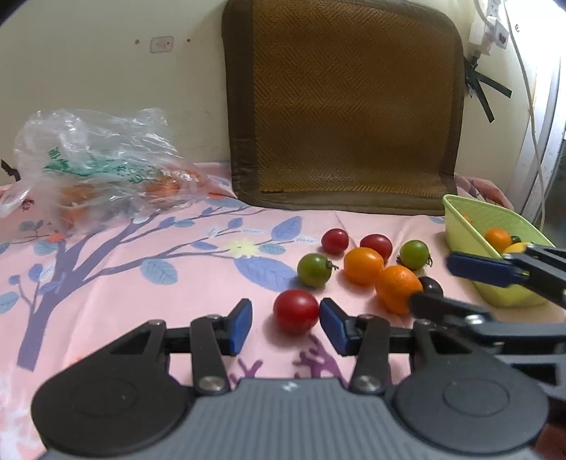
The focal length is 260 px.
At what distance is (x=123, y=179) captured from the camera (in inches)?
9.97

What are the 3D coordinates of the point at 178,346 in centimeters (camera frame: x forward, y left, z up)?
(9.2, 4.4, -4.0)

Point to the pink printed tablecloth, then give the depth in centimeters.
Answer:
(141,283), 18.8 centimeters

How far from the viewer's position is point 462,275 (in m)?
0.153

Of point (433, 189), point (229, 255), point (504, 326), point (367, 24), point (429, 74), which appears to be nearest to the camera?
point (504, 326)

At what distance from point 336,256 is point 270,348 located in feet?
0.385

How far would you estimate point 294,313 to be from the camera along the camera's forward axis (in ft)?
0.516

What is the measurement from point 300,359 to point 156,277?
13.1cm

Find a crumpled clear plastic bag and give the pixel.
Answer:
(95, 159)

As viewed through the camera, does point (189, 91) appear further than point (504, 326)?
Yes

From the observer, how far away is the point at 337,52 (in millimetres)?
283

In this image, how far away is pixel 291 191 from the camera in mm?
354

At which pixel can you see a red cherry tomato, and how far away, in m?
(296, 311), 0.157 m

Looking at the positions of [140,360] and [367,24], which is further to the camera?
[367,24]

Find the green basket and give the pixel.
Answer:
(470, 216)

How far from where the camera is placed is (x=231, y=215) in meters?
0.298

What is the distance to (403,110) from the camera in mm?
338

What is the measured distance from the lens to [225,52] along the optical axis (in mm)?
273

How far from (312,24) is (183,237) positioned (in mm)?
313

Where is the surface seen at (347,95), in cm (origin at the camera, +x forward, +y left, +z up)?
(32.1, -8.2, 20.6)

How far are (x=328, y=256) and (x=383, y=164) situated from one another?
0.739ft

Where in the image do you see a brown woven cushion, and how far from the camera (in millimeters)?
(347, 105), 330 millimeters
